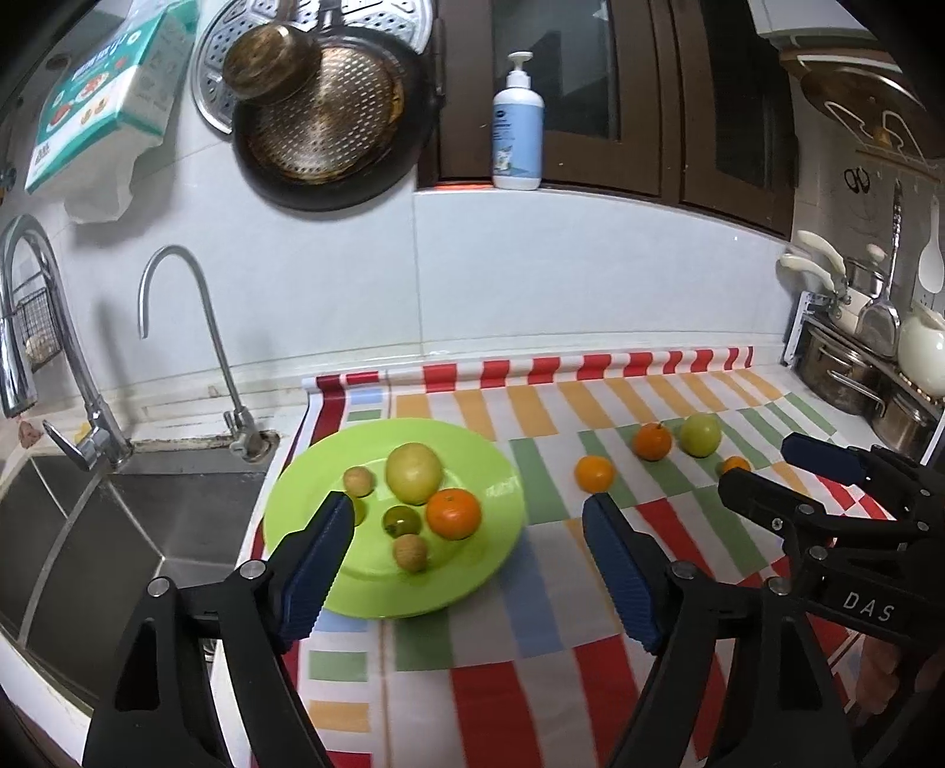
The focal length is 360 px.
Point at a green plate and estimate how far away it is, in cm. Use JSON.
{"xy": [372, 588], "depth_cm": 22.2}
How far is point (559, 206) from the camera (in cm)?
37.9
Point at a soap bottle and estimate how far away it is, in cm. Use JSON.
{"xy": [517, 107], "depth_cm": 31.0}
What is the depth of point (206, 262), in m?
0.341
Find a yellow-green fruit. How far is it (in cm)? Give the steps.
Location: (411, 470)
Edge pixels: (392, 493), (433, 452)
Size in pixels = sqrt((433 - 392)**2 + (493 - 452)**2) = 58 px
True size ~ 4.7 cm
Distance from the camera = focal length * true size / size in pixels = 360 * 4.7 / 58 = 29.2 cm
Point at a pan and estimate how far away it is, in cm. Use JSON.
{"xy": [346, 137], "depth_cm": 27.0}
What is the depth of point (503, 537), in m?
0.255
